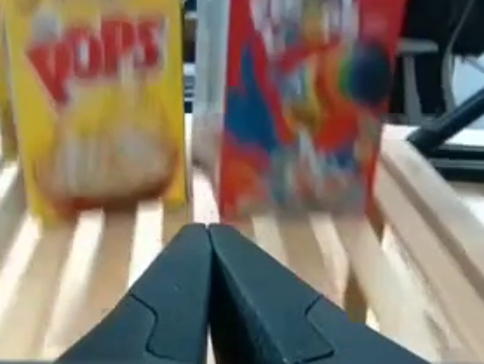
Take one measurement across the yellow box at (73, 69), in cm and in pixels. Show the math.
Actual size ≈ 7.3 cm
Opposite edges: (10, 77), (181, 58)
Size in pixels = √((181 - 10)² + (77 - 58)²) = 172 px
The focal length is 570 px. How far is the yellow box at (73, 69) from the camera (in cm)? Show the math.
Distance from the camera = focal length · actual size / size in pixels = 570 · 7.3 / 172 = 24.2 cm
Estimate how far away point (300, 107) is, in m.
0.240
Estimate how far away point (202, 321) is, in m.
0.067
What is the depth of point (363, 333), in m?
0.065
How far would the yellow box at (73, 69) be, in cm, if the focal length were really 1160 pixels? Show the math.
Distance from the camera = focal length · actual size / size in pixels = 1160 · 7.3 / 172 = 49.2 cm
